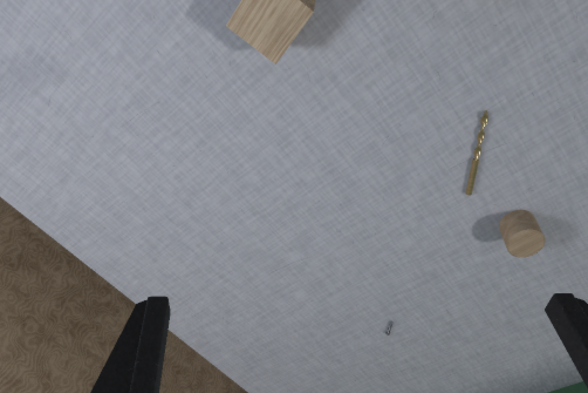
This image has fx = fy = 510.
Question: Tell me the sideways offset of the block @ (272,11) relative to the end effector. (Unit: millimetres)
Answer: Left 16 millimetres.

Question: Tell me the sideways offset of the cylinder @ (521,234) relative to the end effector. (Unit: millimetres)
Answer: Right 191 millimetres.

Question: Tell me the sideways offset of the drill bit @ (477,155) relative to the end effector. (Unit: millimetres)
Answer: Right 150 millimetres.

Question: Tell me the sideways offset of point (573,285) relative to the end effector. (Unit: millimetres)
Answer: Right 273 millimetres.

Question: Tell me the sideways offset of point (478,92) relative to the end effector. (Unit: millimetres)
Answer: Right 140 millimetres.

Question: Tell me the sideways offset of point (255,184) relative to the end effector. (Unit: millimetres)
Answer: Left 27 millimetres.

